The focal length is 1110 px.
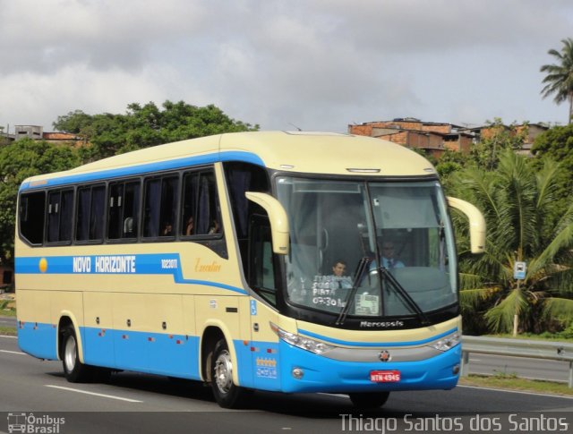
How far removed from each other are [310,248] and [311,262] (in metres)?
0.18

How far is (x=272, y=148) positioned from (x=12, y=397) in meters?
5.41

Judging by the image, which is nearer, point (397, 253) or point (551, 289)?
point (397, 253)

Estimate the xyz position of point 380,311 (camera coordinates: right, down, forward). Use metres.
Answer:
(1.09, 1.10, 12.90)

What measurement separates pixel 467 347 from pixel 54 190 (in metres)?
8.20

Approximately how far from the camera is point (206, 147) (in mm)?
15375

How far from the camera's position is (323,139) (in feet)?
47.2

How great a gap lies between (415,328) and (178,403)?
4.04 metres

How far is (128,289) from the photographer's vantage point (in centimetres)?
1750

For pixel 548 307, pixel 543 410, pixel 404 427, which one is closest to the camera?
pixel 404 427

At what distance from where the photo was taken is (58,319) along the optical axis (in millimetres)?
20188

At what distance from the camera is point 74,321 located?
19.6 m

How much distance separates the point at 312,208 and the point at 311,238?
0.38 meters

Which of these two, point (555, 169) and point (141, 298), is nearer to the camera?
point (141, 298)

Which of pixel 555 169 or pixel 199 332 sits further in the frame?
pixel 555 169

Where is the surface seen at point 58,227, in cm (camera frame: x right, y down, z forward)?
(-416, 20, 2030)

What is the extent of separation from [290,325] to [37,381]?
24.5 ft

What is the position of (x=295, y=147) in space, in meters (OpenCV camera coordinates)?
(0.12, -0.87, 13.84)

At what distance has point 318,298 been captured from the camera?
1282 cm

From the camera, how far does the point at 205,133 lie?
7094cm

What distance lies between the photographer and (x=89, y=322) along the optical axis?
19.0 m

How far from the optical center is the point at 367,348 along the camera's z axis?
42.1 feet

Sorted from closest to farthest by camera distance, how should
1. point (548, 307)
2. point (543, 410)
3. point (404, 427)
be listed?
1. point (404, 427)
2. point (543, 410)
3. point (548, 307)
